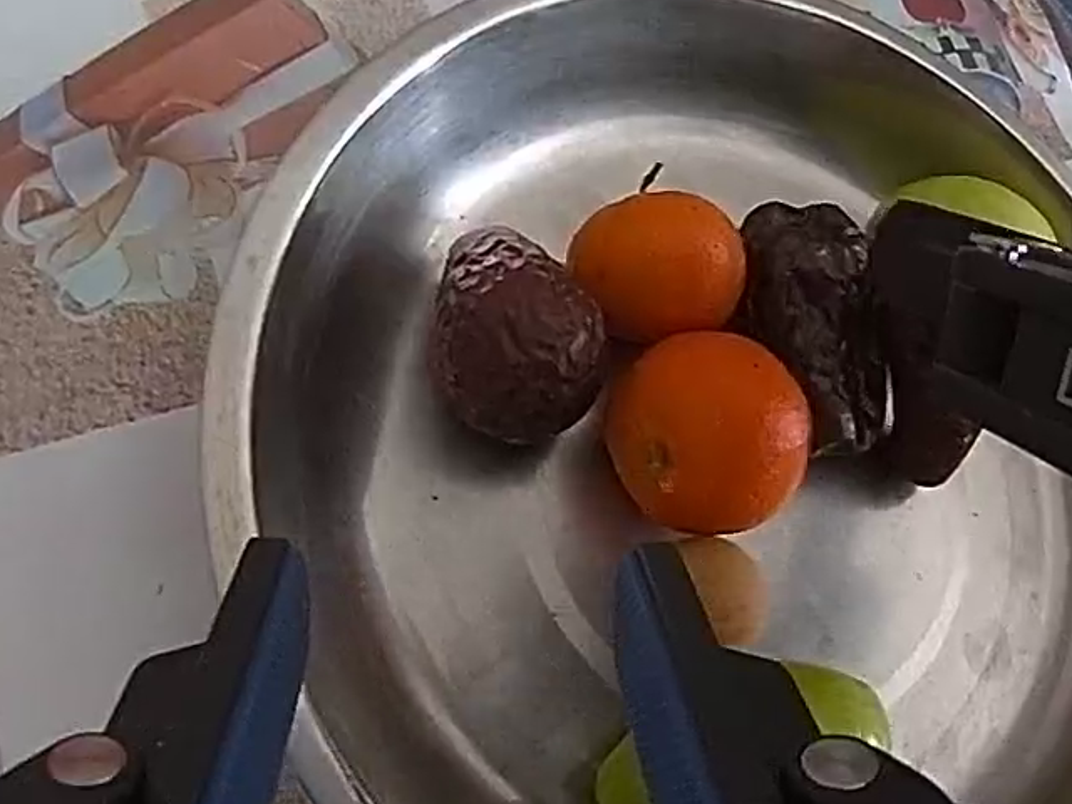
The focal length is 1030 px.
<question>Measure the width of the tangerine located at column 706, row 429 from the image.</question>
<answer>1.5 inches.</answer>
